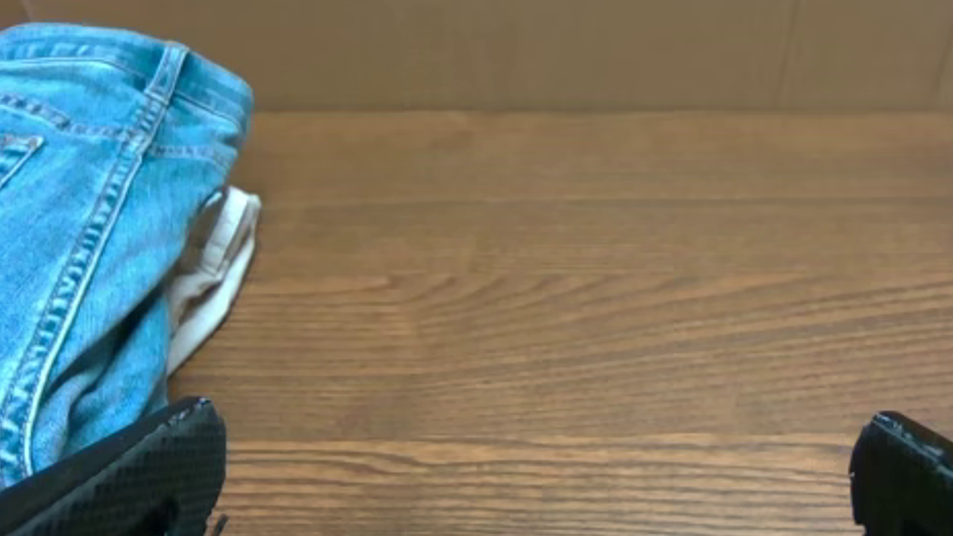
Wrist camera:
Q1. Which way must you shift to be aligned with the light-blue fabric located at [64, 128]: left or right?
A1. left

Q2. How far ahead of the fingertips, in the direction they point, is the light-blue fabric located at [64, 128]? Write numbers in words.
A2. twenty-four centimetres

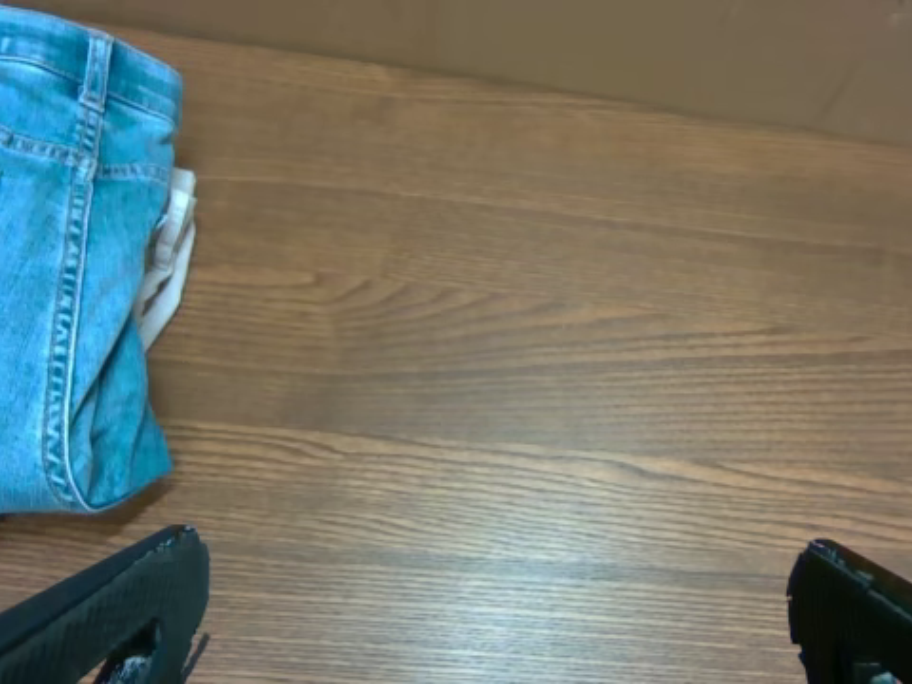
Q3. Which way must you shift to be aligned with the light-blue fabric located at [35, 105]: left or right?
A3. left

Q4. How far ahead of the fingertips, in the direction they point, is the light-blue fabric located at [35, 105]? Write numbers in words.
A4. thirty centimetres

